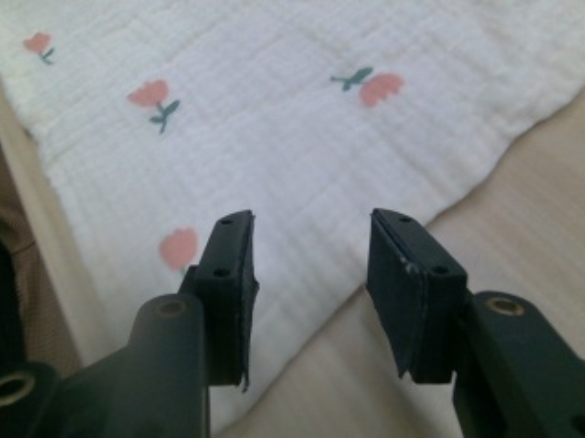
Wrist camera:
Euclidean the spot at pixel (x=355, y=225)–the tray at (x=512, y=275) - tray not found
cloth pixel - (x=256, y=117)
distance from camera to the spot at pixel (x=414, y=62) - 15.9cm
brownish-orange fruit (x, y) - no brownish-orange fruit in view
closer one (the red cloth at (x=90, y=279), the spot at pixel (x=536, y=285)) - red cloth not visible
